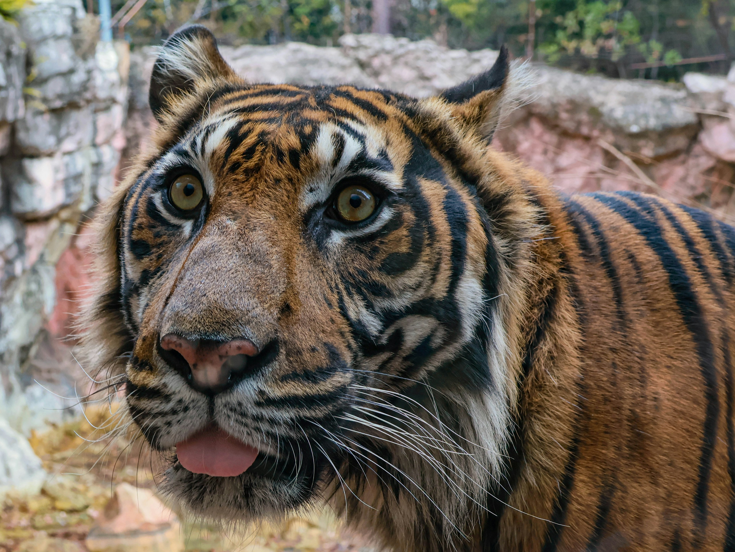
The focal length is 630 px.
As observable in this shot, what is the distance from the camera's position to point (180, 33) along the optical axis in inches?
65.3

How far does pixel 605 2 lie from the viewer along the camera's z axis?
19.1 ft

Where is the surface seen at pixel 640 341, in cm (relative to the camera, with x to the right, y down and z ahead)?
(56, 13, 127)

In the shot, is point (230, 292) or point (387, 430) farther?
point (387, 430)

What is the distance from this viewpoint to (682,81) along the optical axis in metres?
5.98

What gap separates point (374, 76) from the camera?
622cm

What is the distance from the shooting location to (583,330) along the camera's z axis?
131 cm

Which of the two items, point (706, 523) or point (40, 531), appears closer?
point (706, 523)

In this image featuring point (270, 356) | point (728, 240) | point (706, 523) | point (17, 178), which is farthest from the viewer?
point (17, 178)

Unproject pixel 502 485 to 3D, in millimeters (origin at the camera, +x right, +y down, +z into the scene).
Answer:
(286, 445, 1331)

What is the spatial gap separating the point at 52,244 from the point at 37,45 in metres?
1.39

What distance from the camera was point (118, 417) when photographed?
1366 mm

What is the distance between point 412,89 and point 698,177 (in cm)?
292

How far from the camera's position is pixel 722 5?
18.6 ft

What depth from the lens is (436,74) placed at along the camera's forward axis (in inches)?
243

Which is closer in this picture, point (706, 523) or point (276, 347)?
point (276, 347)

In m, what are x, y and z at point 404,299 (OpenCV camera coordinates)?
(0.08, 0.05, 1.26)

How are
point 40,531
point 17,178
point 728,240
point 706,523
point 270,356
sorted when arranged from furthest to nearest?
point 17,178 → point 40,531 → point 728,240 → point 706,523 → point 270,356

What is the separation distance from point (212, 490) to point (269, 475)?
0.11 meters

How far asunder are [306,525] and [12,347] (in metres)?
2.37

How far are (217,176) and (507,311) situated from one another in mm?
675

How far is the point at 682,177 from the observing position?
6.14 m

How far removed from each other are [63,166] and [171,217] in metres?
3.72
